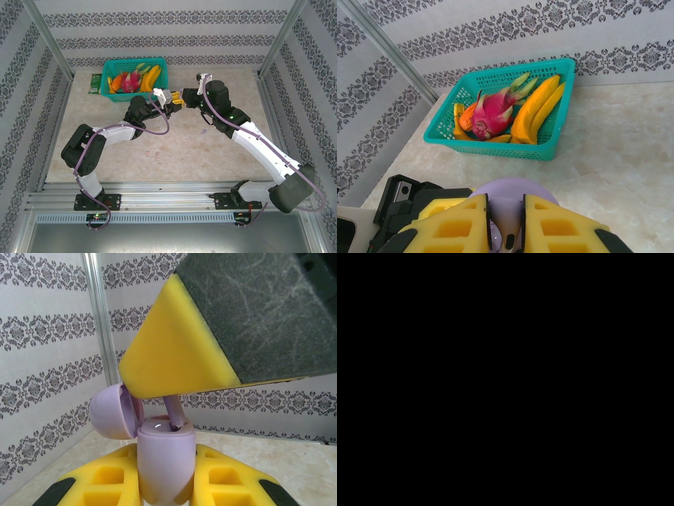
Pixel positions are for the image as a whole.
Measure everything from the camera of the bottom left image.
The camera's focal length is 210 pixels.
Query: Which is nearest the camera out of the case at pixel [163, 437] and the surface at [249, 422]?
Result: The case at pixel [163, 437]
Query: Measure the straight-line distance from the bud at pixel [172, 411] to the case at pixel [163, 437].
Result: 1.1 cm
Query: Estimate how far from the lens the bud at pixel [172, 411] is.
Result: 7.8 cm
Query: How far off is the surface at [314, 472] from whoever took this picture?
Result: 42.3 cm
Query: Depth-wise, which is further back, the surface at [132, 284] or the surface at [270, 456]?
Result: The surface at [132, 284]
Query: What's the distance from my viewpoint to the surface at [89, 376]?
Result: 67.1 cm
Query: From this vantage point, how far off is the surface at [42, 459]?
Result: 51.9 cm
